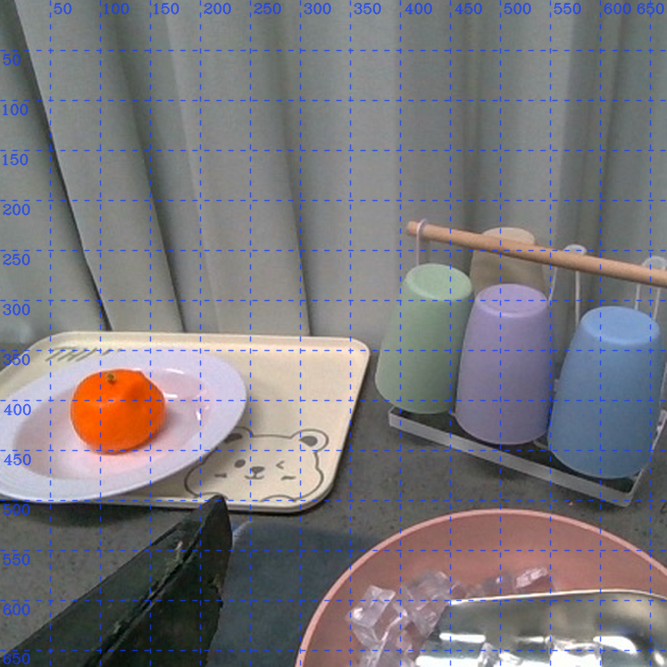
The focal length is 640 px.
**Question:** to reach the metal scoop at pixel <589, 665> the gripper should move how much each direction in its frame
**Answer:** Right by 2.6 inches, down by 7.7 inches and forward by 4.3 inches

